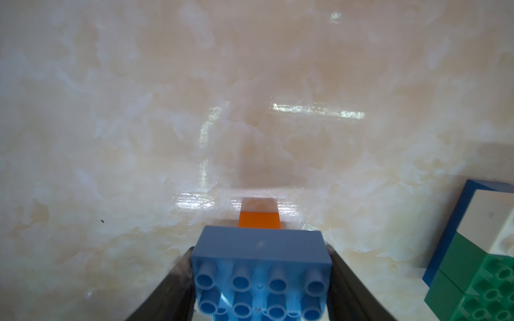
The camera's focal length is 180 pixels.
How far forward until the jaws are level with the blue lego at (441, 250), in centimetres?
About 4.3 centimetres
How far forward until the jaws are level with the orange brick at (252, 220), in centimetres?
About 4.2 centimetres
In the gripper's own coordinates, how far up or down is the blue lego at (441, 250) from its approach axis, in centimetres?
Down: 4.6 centimetres
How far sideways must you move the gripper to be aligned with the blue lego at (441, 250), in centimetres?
Right: 15.7 centimetres
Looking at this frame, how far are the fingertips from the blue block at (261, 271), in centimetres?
About 2.2 centimetres
